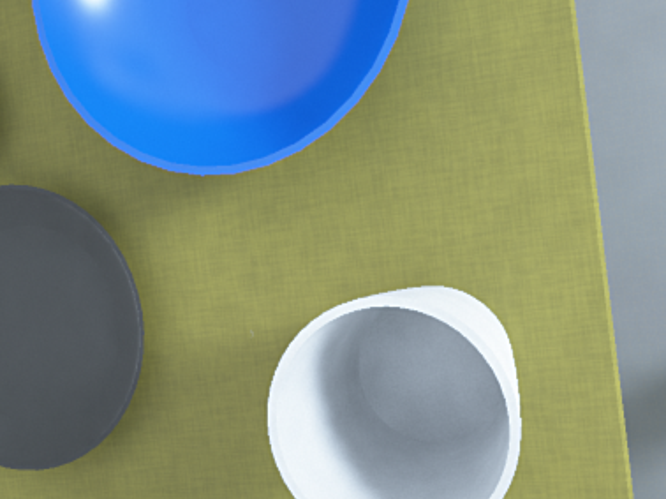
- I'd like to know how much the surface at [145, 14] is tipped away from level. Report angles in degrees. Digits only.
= 33
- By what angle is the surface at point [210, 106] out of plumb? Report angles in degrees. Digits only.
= 56
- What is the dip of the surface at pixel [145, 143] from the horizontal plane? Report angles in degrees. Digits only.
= 63
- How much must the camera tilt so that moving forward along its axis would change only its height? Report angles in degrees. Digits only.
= 18
